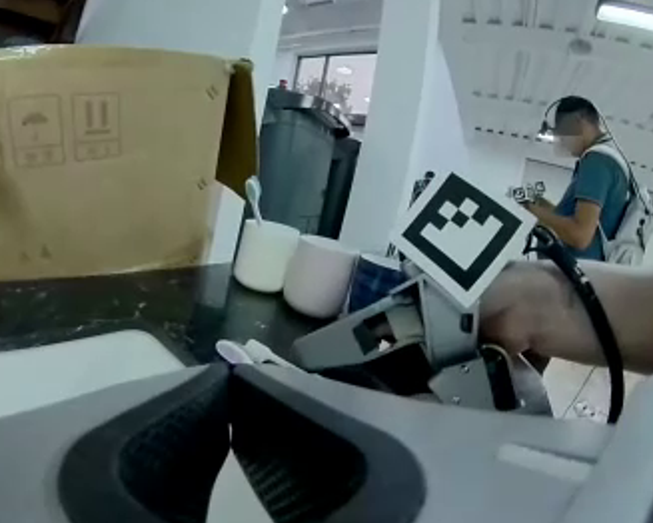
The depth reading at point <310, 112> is 101.4 centimetres.
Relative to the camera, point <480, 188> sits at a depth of 18.0 centimetres.
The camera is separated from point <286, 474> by 8.4 centimetres.
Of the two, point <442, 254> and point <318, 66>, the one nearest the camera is point <442, 254>.
